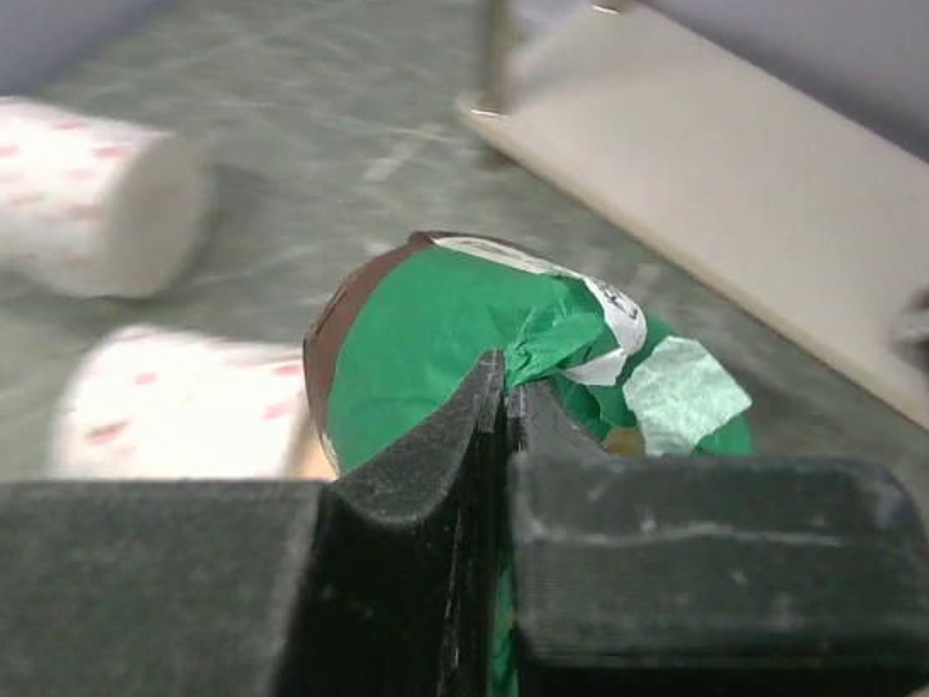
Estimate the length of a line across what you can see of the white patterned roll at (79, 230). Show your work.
Real span ≈ 11.7 cm
Edge pixels: (65, 294), (104, 119)
Apparent span = sqrt((104 - 65)^2 + (294 - 119)^2) = 179 px
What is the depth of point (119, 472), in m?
0.321
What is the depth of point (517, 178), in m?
0.549
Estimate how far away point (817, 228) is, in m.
0.471
